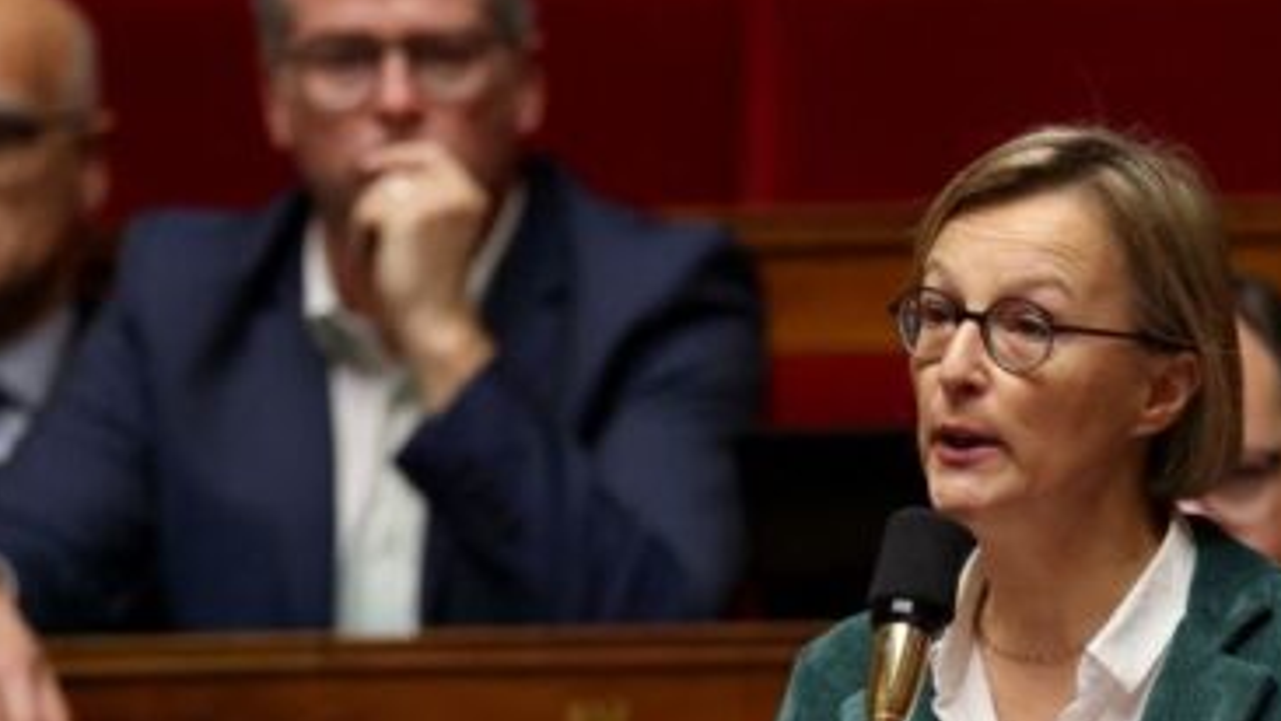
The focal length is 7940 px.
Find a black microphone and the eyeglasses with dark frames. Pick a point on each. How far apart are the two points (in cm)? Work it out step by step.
Black microphone: pixel (911, 610), depth ≈ 401.9 cm
Eyeglasses with dark frames: pixel (999, 327), depth ≈ 405.8 cm
Difference across the image ≈ 15.2 cm
Depth difference = 405.8 − 401.9 = 3.9 cm
Distance = √(difference across the image² + depth difference²) = √(15.2² + 3.9²) = 15.7 cm
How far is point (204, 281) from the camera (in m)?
5.80
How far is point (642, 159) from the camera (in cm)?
655.1
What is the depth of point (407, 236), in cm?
566.1
